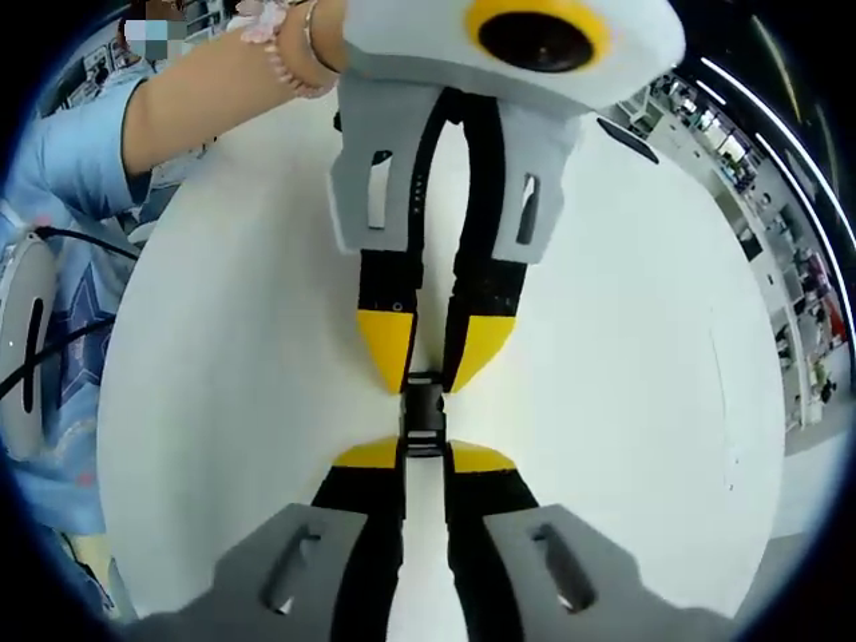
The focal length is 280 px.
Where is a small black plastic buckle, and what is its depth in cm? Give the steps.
Position in the image: (423, 417)
Endpoints: (401, 414), (444, 414)
Size in pixels = 444 - 401 = 43 px
Real size ≈ 2.0 cm
Distance = focal length * real size / size in pixels = 280 * 2.0 / 43 = 13.0 cm
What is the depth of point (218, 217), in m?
0.155
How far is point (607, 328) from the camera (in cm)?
16.6
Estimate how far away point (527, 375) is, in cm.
14.4
